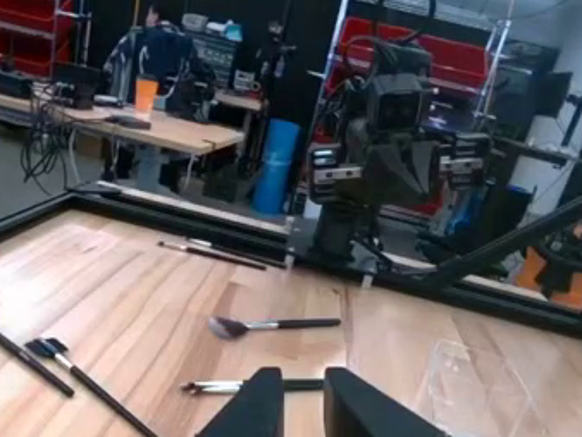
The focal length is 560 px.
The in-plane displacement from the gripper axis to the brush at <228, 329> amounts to 3.7 centimetres to the left and 15.6 centimetres down.
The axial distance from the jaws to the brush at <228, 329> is 40.0 centimetres.
